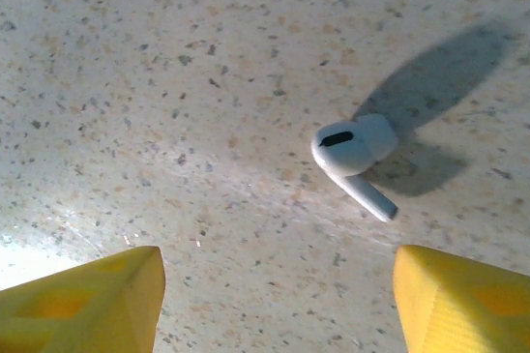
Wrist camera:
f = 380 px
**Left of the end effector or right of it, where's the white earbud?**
right

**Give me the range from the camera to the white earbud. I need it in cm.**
10.2

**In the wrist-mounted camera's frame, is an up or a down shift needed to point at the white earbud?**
up

